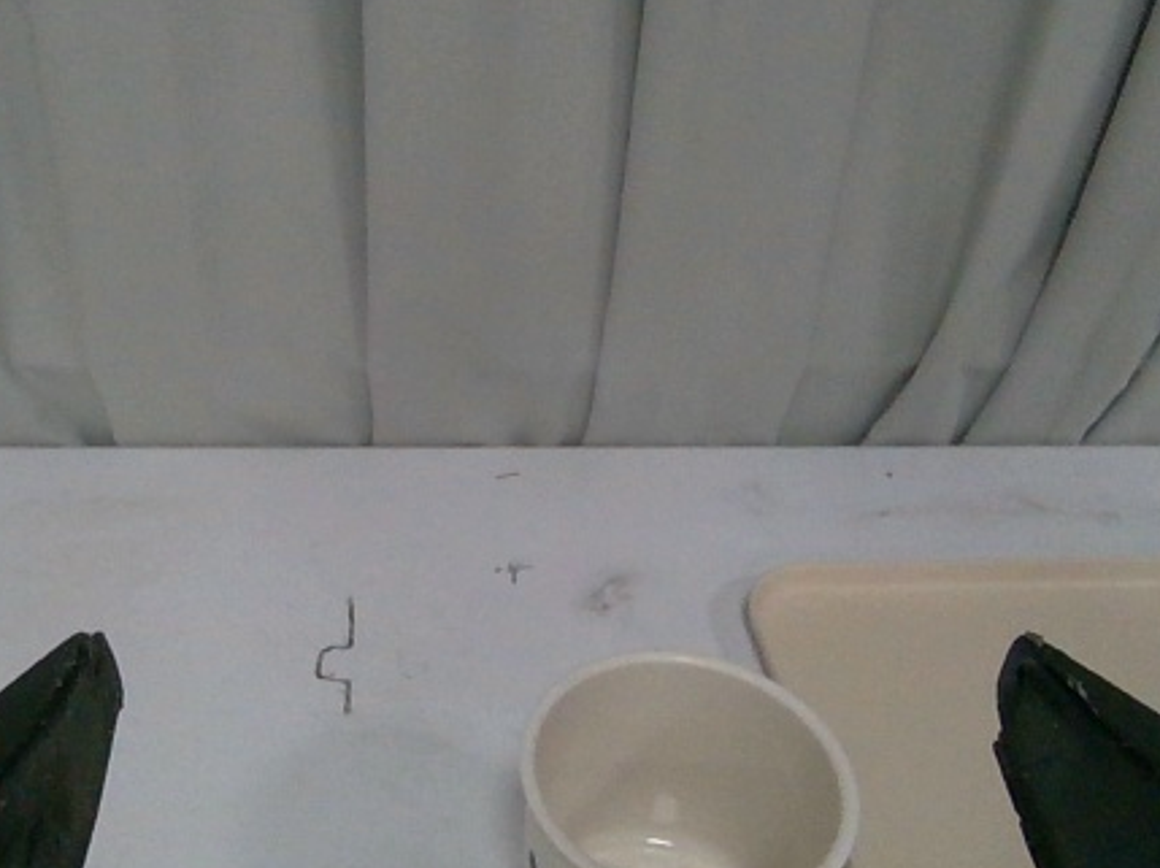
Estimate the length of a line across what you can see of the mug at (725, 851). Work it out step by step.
Real size ~ 8.8 cm
Edge pixels: (525, 851), (850, 851)
Apparent size = 850 - 525 = 325 px
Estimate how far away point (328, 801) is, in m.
0.399
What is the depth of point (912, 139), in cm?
50.6
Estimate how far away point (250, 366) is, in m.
0.558
